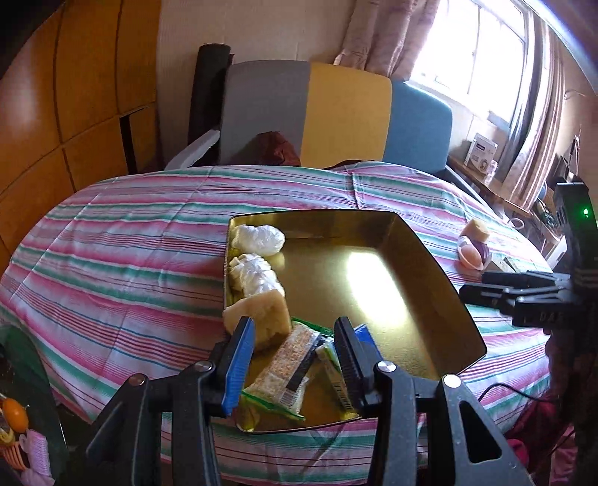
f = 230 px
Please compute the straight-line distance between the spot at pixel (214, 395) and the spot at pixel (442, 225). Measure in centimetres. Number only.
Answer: 58.0
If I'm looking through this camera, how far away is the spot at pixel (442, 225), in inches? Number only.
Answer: 18.6
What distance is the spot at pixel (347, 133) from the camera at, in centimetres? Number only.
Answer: 88.5
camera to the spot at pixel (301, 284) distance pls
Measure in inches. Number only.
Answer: 12.0
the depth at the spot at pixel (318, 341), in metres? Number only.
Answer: 0.221
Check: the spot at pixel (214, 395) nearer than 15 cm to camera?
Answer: yes
